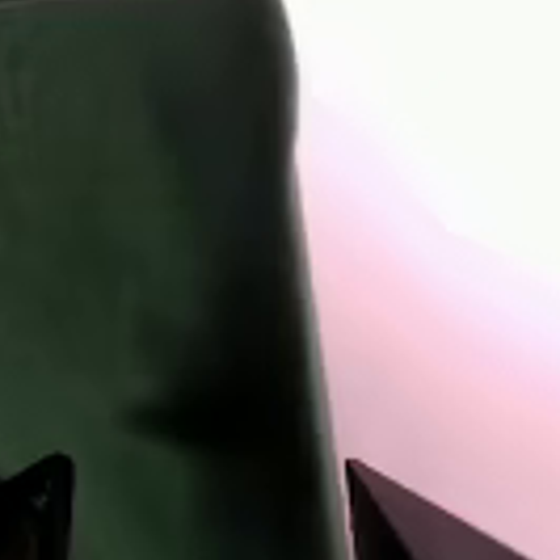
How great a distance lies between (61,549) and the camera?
0.153m

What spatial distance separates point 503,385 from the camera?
15.5 cm

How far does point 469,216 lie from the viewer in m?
0.147

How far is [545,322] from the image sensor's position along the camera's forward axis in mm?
145

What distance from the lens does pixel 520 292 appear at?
14.6 cm

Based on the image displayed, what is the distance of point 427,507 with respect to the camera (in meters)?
0.141

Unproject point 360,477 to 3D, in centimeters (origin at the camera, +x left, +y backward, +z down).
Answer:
(-1.3, -15.4, 3.2)

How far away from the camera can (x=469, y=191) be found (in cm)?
14.5

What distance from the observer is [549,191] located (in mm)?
135

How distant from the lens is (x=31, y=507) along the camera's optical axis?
0.136m
